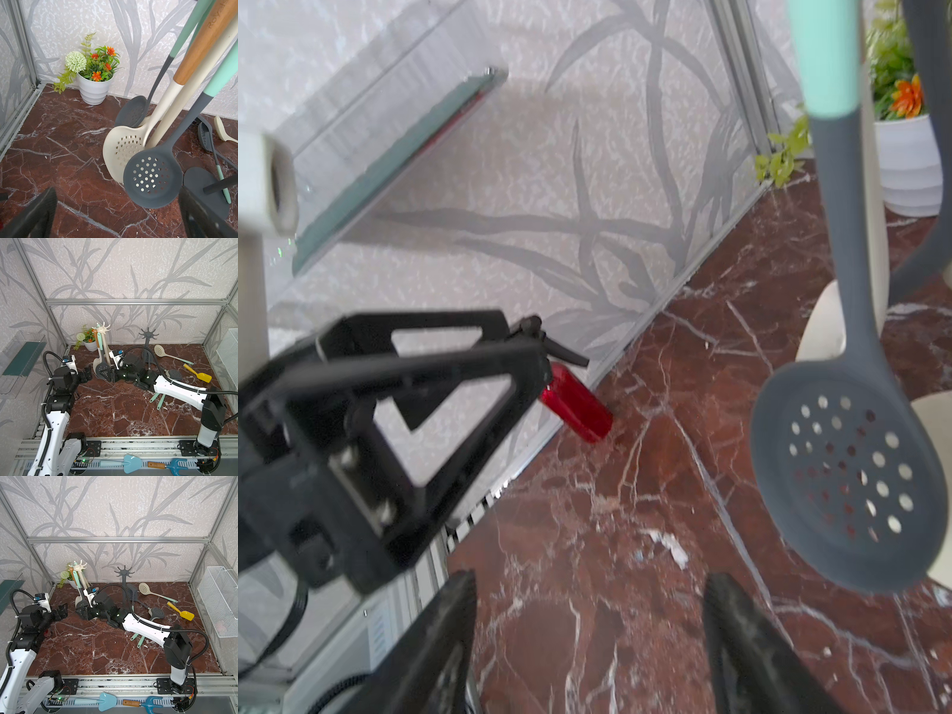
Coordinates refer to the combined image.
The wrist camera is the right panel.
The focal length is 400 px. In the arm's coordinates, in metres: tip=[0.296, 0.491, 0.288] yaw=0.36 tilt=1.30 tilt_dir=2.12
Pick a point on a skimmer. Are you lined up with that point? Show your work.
Skimmer: pixel (849, 482)
Going straight down, the gripper lands at: (823, 713)
Gap right in the image ≈ 0.065 m
Gap up in the image ≈ 0.061 m
Image right, in the arm's axes = (cos(yaw), sin(yaw)) = (cos(0.36), sin(0.36)) = (0.936, 0.352)
Image up, in the arm's axes = (-sin(yaw), cos(yaw)) = (-0.352, 0.936)
Move = gap right × image right + gap up × image up = 0.065 × (0.936, 0.352) + 0.061 × (-0.352, 0.936) = (0.039, 0.080) m
Target = tip + move = (0.296, 0.491) + (0.039, 0.080) = (0.335, 0.571) m
Length of the move = √(0.039² + 0.080²) = 0.089 m
Lined up (within 0.02 m)? 0.089 ≥ 0.02, so no
